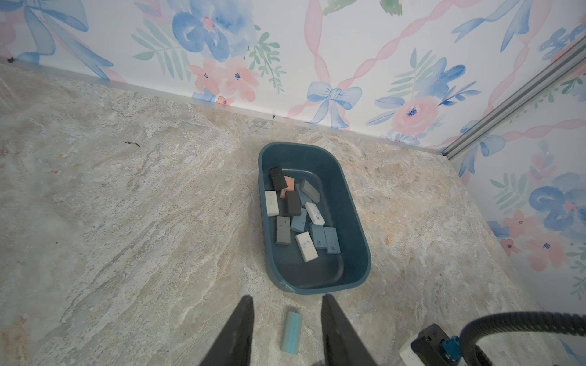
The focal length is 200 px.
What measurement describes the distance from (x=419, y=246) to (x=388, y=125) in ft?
1.121

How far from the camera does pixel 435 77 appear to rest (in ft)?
1.689

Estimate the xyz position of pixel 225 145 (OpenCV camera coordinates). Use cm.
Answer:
(-12.8, -7.6, 41.8)

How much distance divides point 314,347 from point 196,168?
32.5cm

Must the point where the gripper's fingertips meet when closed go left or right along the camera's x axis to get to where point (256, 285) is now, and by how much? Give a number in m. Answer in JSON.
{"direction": "left", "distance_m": 0.047}

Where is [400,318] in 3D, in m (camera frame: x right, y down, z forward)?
(0.192, 0.213, 0.351)

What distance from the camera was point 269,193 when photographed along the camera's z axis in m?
0.378

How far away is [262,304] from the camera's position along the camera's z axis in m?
0.294

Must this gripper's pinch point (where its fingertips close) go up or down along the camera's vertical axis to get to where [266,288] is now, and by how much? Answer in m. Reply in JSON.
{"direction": "down", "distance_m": 0.093}

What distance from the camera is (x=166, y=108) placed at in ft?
1.377

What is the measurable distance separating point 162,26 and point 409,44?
0.498m

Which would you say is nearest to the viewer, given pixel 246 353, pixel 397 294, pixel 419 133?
pixel 246 353

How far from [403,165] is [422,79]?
20.9 cm

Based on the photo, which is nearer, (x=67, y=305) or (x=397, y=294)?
(x=67, y=305)

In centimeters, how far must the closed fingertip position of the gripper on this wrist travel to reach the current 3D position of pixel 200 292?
23.4

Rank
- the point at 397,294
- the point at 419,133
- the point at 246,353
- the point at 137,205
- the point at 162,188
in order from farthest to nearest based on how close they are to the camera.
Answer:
the point at 419,133 → the point at 397,294 → the point at 162,188 → the point at 137,205 → the point at 246,353

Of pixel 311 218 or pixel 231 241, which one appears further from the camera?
pixel 311 218

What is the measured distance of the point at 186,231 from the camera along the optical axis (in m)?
0.311

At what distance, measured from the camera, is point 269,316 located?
0.948 ft

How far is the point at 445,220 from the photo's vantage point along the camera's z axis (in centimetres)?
52.3

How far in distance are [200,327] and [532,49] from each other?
2.803 ft

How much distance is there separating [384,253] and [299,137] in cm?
30.5

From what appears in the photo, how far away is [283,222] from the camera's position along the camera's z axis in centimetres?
35.7

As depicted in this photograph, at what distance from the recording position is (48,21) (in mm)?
350

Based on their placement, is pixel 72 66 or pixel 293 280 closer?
pixel 293 280

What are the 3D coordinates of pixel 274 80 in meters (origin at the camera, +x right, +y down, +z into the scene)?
(-0.032, -0.229, 0.475)

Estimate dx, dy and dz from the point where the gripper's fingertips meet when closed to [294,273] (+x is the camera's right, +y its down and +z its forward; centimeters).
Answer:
(0.8, 7.9, 23.2)
